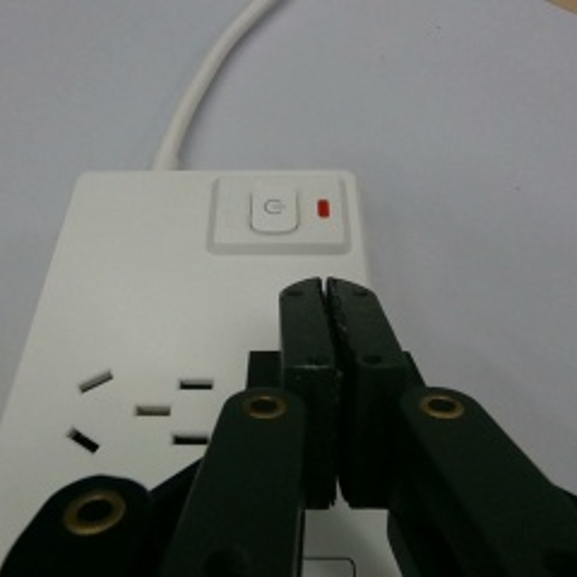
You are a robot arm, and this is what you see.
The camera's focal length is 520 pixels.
In reality, the power button is 0.013 m wide.
